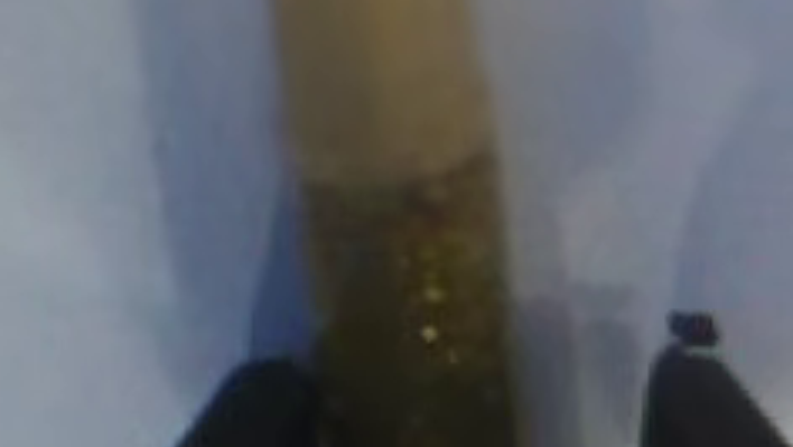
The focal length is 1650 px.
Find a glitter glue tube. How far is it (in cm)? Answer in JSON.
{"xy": [371, 18], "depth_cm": 10.4}
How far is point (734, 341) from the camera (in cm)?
12.2
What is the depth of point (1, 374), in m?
0.118
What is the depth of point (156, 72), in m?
0.110
